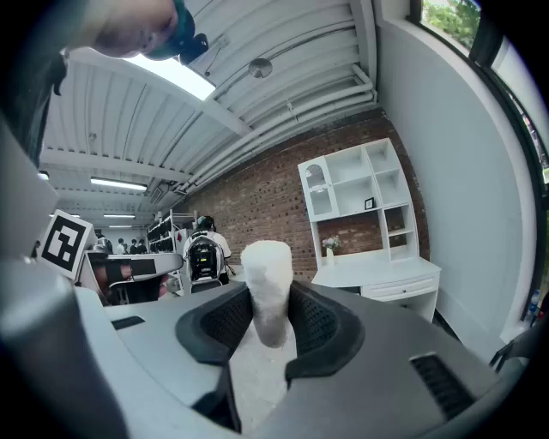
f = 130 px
| point (184, 201) / point (343, 143) distance (m) | 3.94 |
| camera-to-point (232, 221) distance (m) | 2.22 |
| point (162, 267) z-depth (m) | 0.13 |
| lens-to-point (304, 173) distance (m) | 1.30 |
